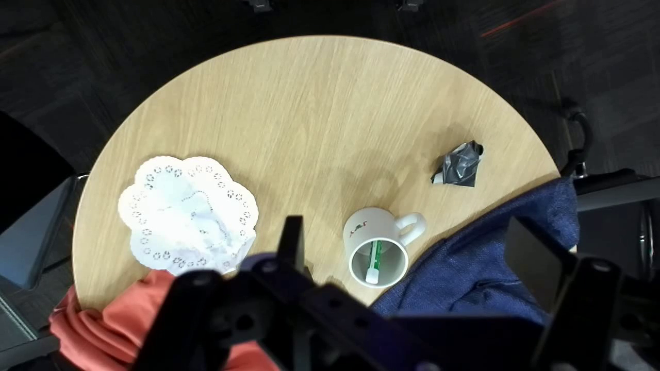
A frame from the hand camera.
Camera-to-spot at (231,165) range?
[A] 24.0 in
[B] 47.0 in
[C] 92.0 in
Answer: [A] 24.0 in
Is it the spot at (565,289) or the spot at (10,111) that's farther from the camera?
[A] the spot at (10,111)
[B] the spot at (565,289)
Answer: [A] the spot at (10,111)
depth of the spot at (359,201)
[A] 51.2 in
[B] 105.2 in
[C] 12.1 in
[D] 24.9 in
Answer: [D] 24.9 in
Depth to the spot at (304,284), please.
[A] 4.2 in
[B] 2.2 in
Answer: [A] 4.2 in
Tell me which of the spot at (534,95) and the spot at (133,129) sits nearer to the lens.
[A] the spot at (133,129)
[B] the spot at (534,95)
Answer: [A] the spot at (133,129)
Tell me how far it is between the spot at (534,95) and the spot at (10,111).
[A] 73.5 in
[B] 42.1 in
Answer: [A] 73.5 in
